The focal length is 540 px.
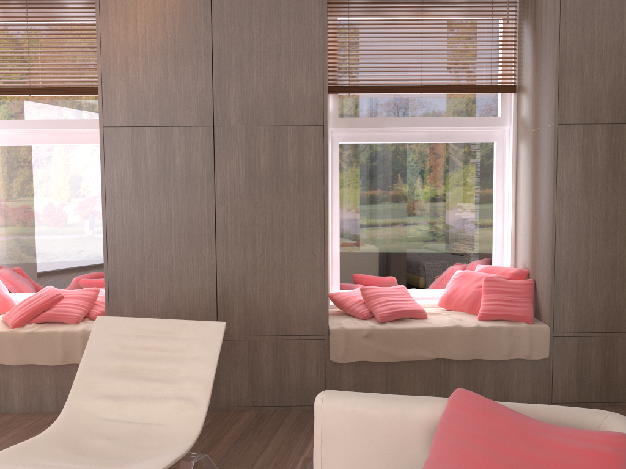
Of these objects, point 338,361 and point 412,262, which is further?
point 412,262

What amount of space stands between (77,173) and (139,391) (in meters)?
2.16

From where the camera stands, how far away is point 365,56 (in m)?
3.98

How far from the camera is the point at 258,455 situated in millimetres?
2846

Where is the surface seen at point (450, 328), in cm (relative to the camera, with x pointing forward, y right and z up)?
(344, 87, -60)

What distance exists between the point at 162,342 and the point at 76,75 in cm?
238

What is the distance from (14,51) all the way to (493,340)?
12.6 ft

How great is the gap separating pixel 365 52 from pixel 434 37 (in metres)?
0.51

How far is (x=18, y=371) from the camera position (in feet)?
11.3

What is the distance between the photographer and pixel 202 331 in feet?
8.52

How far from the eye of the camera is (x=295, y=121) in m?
3.35

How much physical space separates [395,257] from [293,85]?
1.55 metres

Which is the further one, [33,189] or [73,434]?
[33,189]

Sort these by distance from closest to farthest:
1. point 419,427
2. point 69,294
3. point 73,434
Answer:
point 419,427 → point 73,434 → point 69,294

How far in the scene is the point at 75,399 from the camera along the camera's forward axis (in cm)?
252

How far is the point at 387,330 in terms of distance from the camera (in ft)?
11.2

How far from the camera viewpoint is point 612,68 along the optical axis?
3.35 m

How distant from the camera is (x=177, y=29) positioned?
331 centimetres

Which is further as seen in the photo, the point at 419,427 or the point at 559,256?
the point at 559,256

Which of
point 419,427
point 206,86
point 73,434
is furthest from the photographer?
point 206,86

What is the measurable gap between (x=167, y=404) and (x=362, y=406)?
47.2 inches

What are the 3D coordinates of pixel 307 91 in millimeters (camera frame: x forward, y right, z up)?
(3338, -32, 883)

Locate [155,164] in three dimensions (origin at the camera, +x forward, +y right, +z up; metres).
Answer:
(3.36, -0.97, 0.43)
